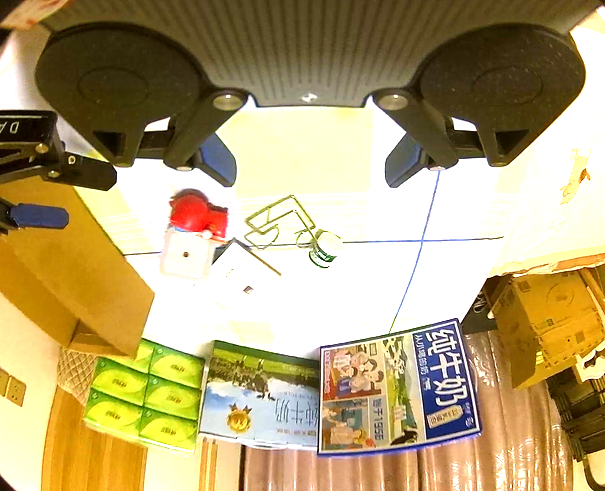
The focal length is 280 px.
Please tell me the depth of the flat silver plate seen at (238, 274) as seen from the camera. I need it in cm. roughly 35.5 cm
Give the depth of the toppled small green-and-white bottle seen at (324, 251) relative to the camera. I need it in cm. roughly 31.5 cm
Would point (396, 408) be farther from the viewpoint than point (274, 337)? nope
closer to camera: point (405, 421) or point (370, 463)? point (405, 421)
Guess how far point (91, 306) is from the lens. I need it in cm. roughly 27.8 cm
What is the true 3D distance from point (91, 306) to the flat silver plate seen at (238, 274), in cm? roughly 21.0 cm
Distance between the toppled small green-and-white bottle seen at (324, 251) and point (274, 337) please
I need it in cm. roughly 27.5 cm
